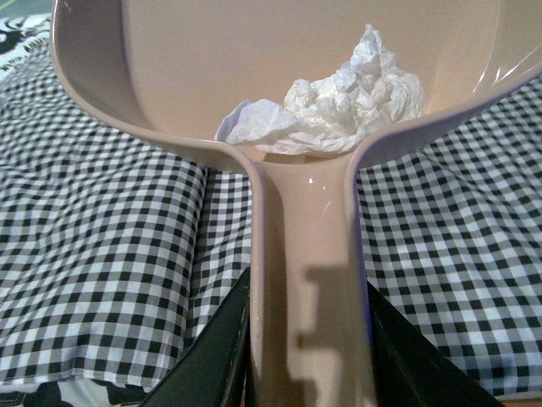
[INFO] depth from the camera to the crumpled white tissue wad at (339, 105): 0.14 metres.
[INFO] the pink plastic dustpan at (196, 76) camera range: 0.19 metres.
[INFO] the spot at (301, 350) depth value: 0.08 metres.
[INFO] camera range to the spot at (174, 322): 0.34 metres.
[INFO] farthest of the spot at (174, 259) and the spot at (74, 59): The spot at (174, 259).
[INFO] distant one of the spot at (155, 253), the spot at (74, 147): The spot at (74, 147).
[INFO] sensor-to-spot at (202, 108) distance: 0.18 metres.
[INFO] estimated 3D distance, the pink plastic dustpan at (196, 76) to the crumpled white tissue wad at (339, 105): 0.09 metres.
